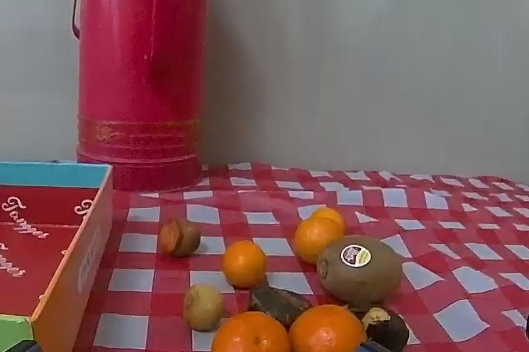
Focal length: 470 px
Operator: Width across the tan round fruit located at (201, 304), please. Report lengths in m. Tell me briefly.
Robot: 0.023 m or so.
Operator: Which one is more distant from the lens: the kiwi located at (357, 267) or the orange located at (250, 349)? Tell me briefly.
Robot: The kiwi, I'd say.
